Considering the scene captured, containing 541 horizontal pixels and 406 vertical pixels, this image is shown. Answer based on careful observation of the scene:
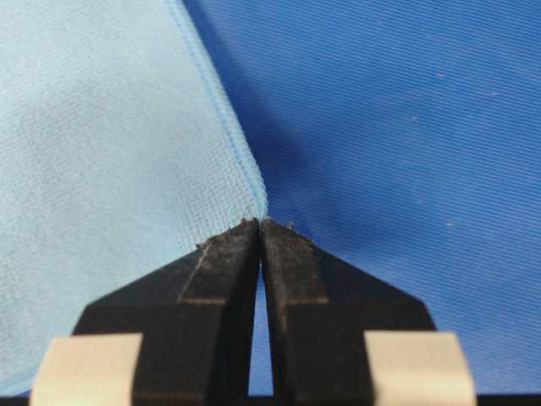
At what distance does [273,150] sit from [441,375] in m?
0.135

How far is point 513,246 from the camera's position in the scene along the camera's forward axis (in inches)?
7.88

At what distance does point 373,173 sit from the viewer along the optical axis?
202 mm

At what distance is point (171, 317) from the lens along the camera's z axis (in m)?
0.082

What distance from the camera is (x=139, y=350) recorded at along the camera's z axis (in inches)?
3.05

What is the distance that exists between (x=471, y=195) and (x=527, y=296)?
0.135 feet

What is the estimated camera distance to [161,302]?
0.284 ft

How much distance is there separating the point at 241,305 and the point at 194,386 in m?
0.034

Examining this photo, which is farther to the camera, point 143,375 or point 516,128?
point 516,128

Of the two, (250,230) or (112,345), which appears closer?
(112,345)

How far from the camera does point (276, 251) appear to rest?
11.9cm

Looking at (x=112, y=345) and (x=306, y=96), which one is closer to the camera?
(x=112, y=345)

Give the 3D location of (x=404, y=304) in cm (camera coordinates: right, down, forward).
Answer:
(2.2, 1.5, 8.7)

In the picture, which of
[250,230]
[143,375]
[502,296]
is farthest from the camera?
[502,296]

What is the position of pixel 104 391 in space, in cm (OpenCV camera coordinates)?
(-2.2, 2.4, 7.3)

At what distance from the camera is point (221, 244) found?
0.123m

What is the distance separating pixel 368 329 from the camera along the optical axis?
0.080 meters

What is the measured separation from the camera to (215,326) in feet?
0.264

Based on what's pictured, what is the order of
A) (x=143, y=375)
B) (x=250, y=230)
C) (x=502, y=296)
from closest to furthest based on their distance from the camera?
(x=143, y=375), (x=250, y=230), (x=502, y=296)

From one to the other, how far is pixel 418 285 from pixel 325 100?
0.249 ft

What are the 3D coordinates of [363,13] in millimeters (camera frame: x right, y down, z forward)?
(37, -75, 209)

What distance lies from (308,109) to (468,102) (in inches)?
2.38

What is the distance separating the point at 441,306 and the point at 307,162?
0.071 meters
